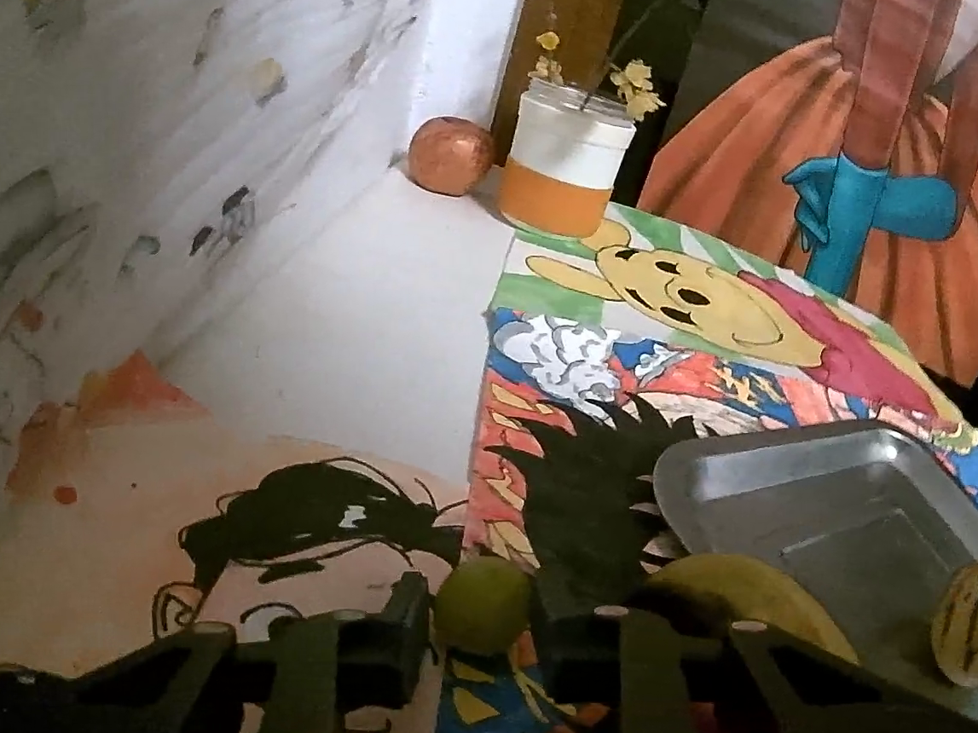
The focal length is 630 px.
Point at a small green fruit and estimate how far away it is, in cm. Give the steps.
Location: (483, 596)
Edges: (478, 653), (483, 556)
Size in pixels = sqrt((483 - 478)**2 + (653 - 556)**2) = 97 px
Real size ~ 2.6 cm
Depth = focal length * real size / size in pixels = 630 * 2.6 / 97 = 16.9 cm
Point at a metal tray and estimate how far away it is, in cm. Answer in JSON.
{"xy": [853, 511], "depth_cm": 25.6}
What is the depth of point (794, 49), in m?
0.556
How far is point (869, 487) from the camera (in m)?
0.272
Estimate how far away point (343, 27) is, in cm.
20.8
